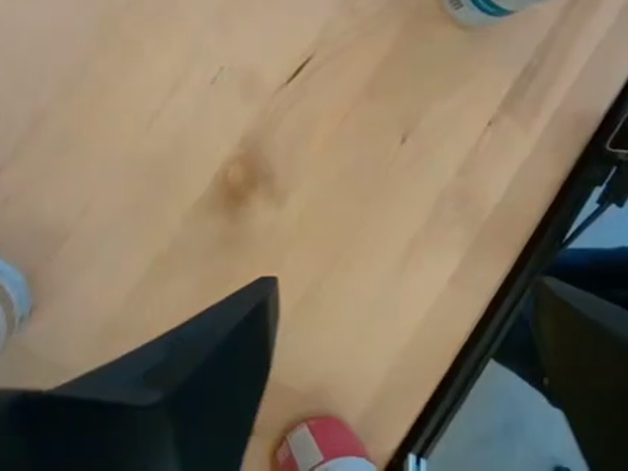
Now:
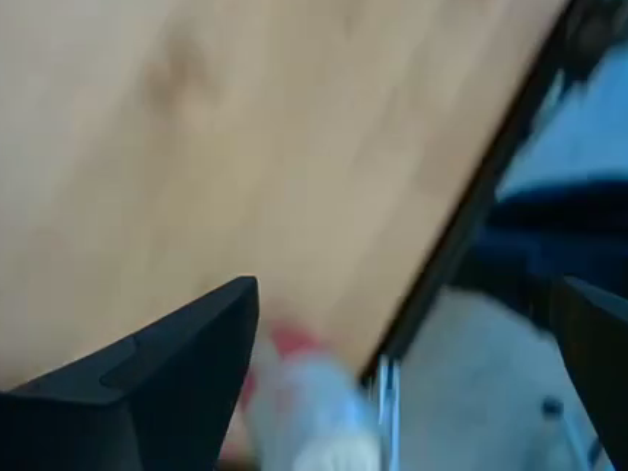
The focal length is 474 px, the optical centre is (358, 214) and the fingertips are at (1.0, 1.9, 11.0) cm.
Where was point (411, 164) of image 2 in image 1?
[452, 265]
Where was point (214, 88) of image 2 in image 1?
[280, 193]
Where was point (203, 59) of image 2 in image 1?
[272, 168]
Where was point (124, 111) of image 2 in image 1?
[197, 213]
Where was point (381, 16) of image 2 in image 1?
[434, 130]
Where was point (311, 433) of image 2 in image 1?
out of view
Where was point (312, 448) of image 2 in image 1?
out of view
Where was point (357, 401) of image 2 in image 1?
out of view
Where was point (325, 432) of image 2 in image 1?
out of view
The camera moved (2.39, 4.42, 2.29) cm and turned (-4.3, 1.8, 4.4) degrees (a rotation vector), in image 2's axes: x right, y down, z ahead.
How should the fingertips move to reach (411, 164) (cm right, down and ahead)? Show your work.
In image 1: (452, 265)
Lens distortion: small
Without the rotation = (452, 265) rotated by (4.3, -1.8, -4.4) degrees = (438, 222)
Parallax in y = 222 - 164 = 58 px
Pixels from centre = 222 - 214 = 8 px
Depth = (focal length * move down - pixels from centre * move ahead) / parallax = (474 * 4.42 - 8 * 2.29) / 58 = (2095.08 - 18.32) / 58 = 2076.76 / 58 = 35.8 cm
Right of the camera = (x - centre x) * depth / focal length = (411 - 358) * 35.8 / 474 = 4.0 cm
Down from the camera = (y - centre y) * depth / focal length = (164 - 214) * 35.8 / 474 = -3.8 cm
From the fingertips = (right, down, depth) - fingertips = (4.0, -3.8, 35.8) - (1.0, 1.9, 11.0) = (3.0, -5.7, 24.8) cm
Between the fingers? no
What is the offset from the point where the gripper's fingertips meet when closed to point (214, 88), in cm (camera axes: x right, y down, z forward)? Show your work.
In image 1: (280, 193)
Lens distortion: small
Without the rotation = (280, 193) rotated by (4.3, -1.8, -4.4) degrees = (261, 164)
Parallax in y = 164 - 88 = 76 px
Pixels from centre = 164 - 214 = -50 px
Depth = (focal length * move down - pixels from centre * move ahead) / parallax = (474 * 4.42 - (-50) * 2.29) / 76 = (2095.08 - (-114.5)) / 76 = 2209.58 / 76 = 29.1 cm
Right of the camera = (x - centre x) * depth / focal length = (214 - 358) * 29.1 / 474 = -8.8 cm
Down from the camera = (y - centre y) * depth / focal length = (88 - 214) * 29.1 / 474 = -7.7 cm
From the fingertips = (right, down, depth) - fingertips = (-8.8, -7.7, 29.1) - (1.0, 1.9, 11.0) = (-9.8, -9.6, 18.1) cm
Between the fingers? no
